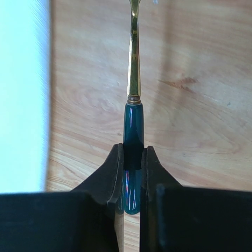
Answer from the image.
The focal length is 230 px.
> How far apart are the spoon at (x=134, y=73) and pixel (x=167, y=113) in real space, point to point?
around 5.9 cm
> If I'm looking through this camera, how far away is the spoon at (x=134, y=73)?
around 13.3 cm
> When you look at this picture and think about how far things are from the camera, which would you say is nearer, pixel (x=100, y=155) or pixel (x=167, y=113)?
pixel (x=167, y=113)
